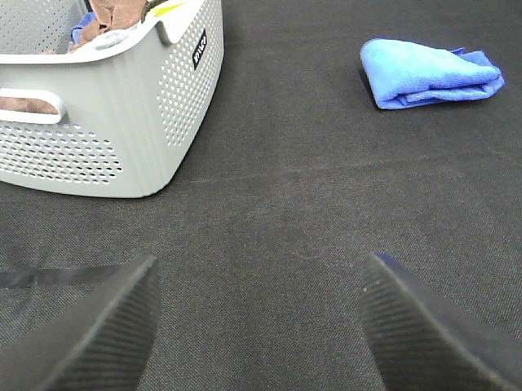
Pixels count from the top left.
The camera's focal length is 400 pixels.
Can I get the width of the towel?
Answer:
Probably around 7.4 cm.
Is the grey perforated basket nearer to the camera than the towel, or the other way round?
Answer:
The grey perforated basket is in front.
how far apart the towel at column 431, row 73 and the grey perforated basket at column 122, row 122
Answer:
Straight line: 37.7 cm.
